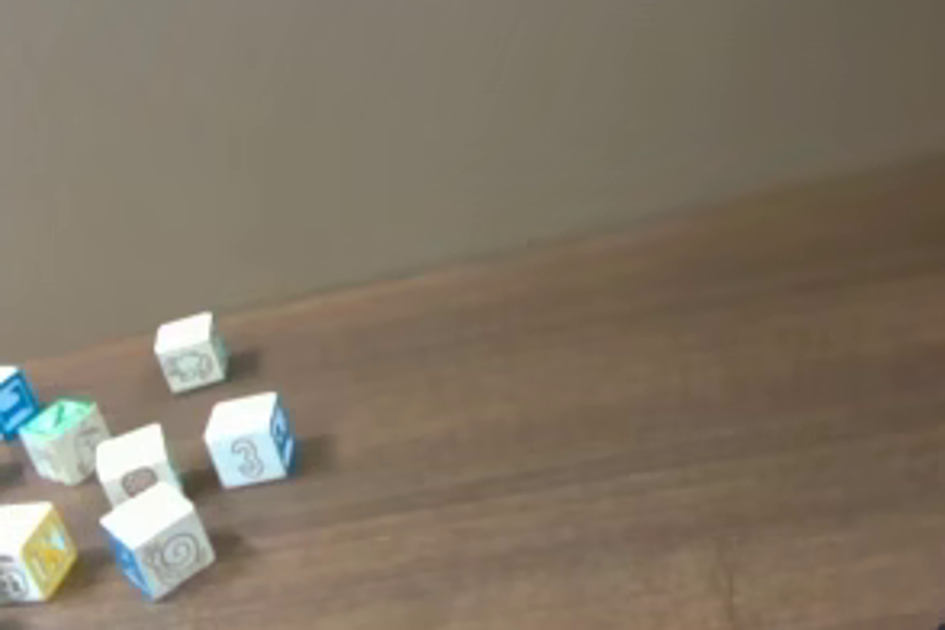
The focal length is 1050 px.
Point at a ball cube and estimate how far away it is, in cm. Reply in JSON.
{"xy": [162, 551], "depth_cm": 40.7}
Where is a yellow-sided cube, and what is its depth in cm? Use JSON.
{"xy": [20, 554], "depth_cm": 41.8}
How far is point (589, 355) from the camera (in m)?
0.494
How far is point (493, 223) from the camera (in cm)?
62.6
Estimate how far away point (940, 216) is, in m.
0.530
